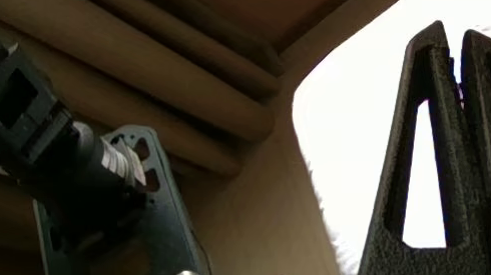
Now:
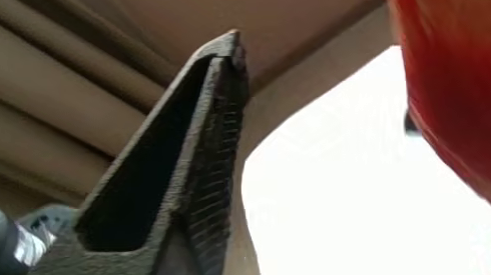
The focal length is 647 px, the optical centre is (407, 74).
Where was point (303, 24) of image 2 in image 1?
out of view
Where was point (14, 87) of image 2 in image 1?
[70, 37]
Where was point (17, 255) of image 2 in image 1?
[104, 163]
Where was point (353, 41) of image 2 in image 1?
out of view
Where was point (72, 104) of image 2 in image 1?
[123, 53]
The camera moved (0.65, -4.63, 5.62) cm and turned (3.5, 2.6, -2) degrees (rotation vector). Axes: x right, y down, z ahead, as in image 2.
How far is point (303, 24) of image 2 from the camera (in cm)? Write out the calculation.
Same point in image 1: out of view, so can't triangulate
Estimated depth ~ 171.8 cm
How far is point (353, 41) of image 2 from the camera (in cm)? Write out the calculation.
Same point in image 1: out of view, so can't triangulate
Estimated depth ~ 174.5 cm
